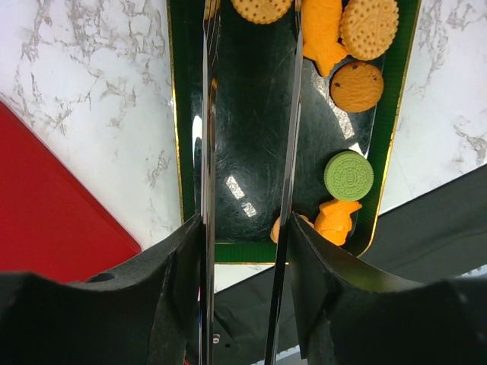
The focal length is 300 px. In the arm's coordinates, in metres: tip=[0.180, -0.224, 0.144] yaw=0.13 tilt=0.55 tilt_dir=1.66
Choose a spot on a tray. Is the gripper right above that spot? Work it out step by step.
Tray: pixel (256, 68)
Spot straight below the gripper: (243, 157)
Gap right in the picture ≈ 0.011 m
Gap up in the picture ≈ 0.076 m
Picture right, in the arm's axes = (cos(yaw), sin(yaw)) = (cos(0.13), sin(0.13)) = (0.992, 0.130)
Picture up, in the arm's axes = (-sin(yaw), cos(yaw)) = (-0.130, 0.992)
Move = gap right × picture right + gap up × picture up = 0.011 × (0.992, 0.130) + 0.076 × (-0.130, 0.992) = (0.001, 0.077) m
New position = tip + move = (0.180, -0.224) + (0.001, 0.077) = (0.181, -0.147) m
Distance to move = √(0.001² + 0.077²) = 0.077 m
Lined up (within 0.02 m)? 0.077 ≥ 0.02, so no
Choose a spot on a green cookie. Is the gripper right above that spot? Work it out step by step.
Green cookie: pixel (348, 172)
Spot straight below the gripper: (243, 157)
Gap right in the picture ≈ 0.094 m
Gap up in the picture ≈ -0.012 m
Picture right, in the arm's axes = (cos(yaw), sin(yaw)) = (cos(0.13), sin(0.13)) = (0.992, 0.130)
Picture up, in the arm's axes = (-sin(yaw), cos(yaw)) = (-0.130, 0.992)
Move = gap right × picture right + gap up × picture up = 0.094 × (0.992, 0.130) + (-0.012) × (-0.130, 0.992) = (0.095, 0.000) m
New position = tip + move = (0.180, -0.224) + (0.095, 0.000) = (0.275, -0.224) m
Distance to move = √(0.095² + 0.000²) = 0.095 m
Lined up (within 0.02 m)? 0.095 ≥ 0.02, so no
